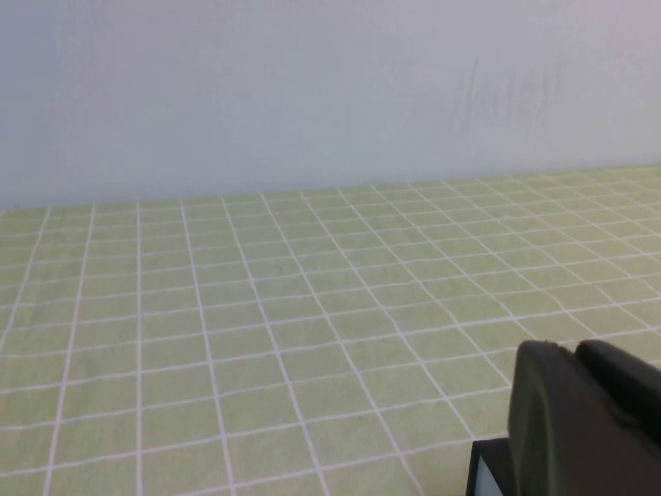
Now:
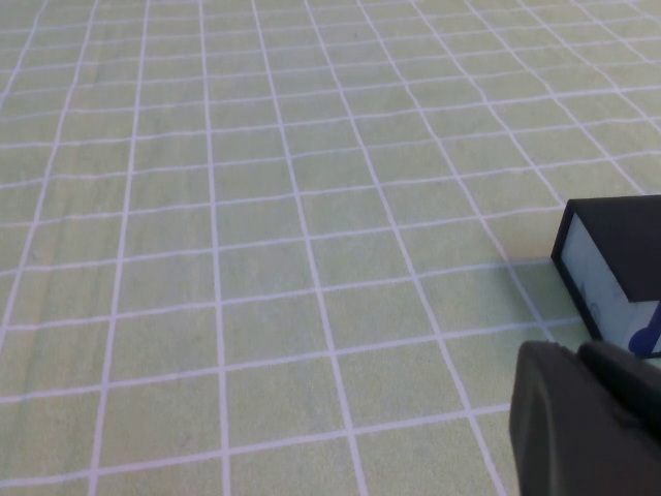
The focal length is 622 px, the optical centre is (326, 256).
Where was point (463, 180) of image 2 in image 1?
[382, 413]
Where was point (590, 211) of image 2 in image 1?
[491, 453]
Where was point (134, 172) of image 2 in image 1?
[62, 420]
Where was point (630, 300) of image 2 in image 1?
out of view
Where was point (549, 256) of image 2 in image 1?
[464, 493]
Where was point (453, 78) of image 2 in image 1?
[370, 309]
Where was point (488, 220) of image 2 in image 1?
[406, 456]
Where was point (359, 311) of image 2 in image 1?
out of view
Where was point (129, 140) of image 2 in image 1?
[59, 385]
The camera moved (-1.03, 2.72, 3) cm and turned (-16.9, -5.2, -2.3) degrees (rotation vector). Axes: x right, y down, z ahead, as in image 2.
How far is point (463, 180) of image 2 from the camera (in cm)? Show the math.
Same point in image 1: (382, 413)
Lens distortion: small
Without the rotation = (382, 413) rotated by (16.9, 5.2, 2.3) degrees = (435, 230)
Disparity in y = 230 - 180 = 50 px
Pixels from centre = 230 - 256 = -26 px
Depth = (focal length · move down - pixels from centre · move ahead) / disparity = (622 · 2.72 - (-26) · 3) / 50 = (1691.84 - (-78)) / 50 = 1769.84 / 50 = 35.4 cm
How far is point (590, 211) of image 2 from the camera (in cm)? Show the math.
Same point in image 1: (491, 453)
Lens distortion: small
Without the rotation = (491, 453) rotated by (16.9, 5.2, 2.3) degrees = (539, 273)
Disparity in y = 273 - 211 = 62 px
Pixels from centre = 273 - 256 = 17 px
Depth = (focal length · move down - pixels from centre · move ahead) / disparity = (622 · 2.72 - 17 · 3) / 62 = (1691.84 - 51) / 62 = 1640.84 / 62 = 26.5 cm
